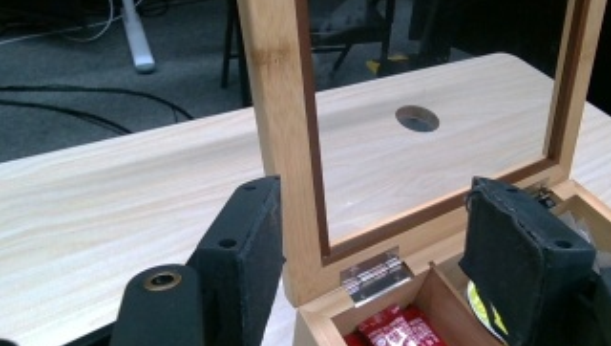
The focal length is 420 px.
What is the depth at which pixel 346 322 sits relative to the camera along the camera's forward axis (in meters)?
0.213

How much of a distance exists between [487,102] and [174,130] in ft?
0.947

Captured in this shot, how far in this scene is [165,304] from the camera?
63 millimetres

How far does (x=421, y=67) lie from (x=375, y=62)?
0.099ft

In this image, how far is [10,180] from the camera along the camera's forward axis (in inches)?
13.71

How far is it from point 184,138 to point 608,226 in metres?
0.353

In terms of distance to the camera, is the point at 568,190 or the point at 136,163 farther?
the point at 136,163

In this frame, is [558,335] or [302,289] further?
[302,289]

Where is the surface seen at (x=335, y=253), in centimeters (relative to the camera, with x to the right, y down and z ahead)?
(1.5, 4.0, 20.6)

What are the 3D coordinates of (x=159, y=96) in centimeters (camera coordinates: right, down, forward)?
(-50.8, -26.6, 151.4)

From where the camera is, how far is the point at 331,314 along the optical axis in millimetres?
200

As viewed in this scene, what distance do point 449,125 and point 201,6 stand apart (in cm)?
209.2

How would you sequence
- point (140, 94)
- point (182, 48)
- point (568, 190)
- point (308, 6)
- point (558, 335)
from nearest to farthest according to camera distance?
point (558, 335)
point (308, 6)
point (568, 190)
point (140, 94)
point (182, 48)

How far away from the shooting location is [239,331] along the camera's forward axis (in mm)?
76

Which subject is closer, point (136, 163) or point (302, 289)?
point (302, 289)

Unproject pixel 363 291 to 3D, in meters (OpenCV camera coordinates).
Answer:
(0.030, 0.062, 0.212)

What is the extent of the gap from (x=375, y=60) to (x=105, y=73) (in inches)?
63.88

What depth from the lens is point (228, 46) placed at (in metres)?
1.343

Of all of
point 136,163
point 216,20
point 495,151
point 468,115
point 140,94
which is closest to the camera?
point 468,115

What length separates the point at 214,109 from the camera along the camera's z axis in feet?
4.867

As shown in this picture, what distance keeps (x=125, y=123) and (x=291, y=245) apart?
1.342m

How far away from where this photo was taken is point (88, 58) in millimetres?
1645

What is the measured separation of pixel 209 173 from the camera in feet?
1.216
